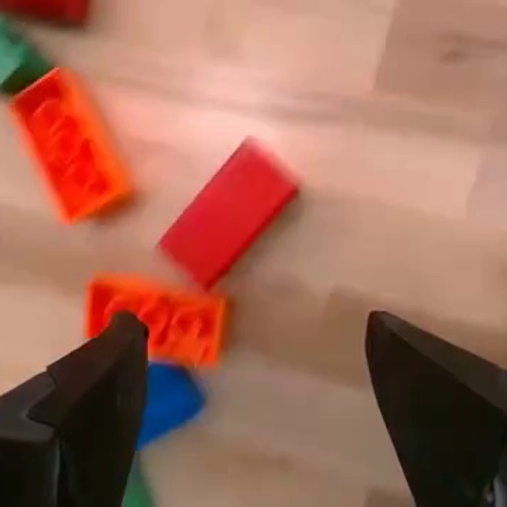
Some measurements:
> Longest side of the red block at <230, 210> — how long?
roughly 5.8 cm
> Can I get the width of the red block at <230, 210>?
roughly 3.1 cm
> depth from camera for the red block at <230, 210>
roughly 18.9 cm
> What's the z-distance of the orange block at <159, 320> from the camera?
roughly 20.9 cm
